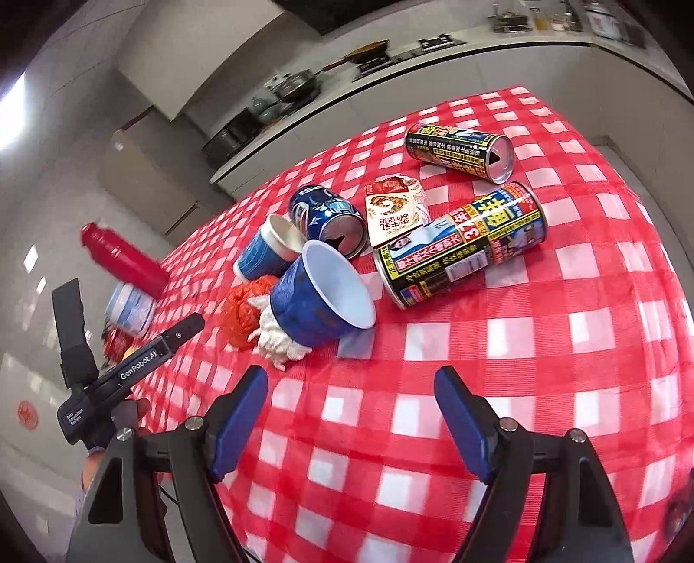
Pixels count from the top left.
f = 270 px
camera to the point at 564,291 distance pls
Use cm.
About 14.6 cm
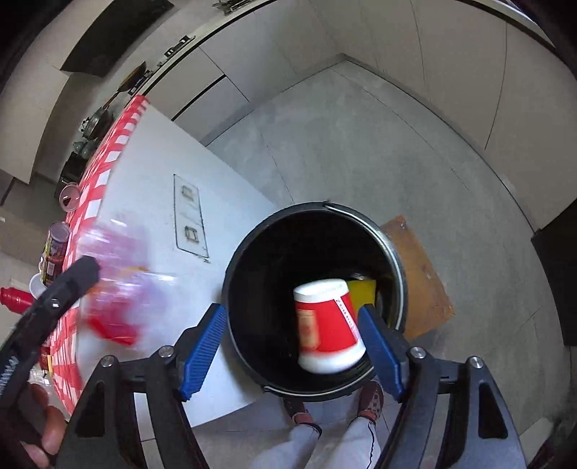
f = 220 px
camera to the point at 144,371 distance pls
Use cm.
About 6.4 cm
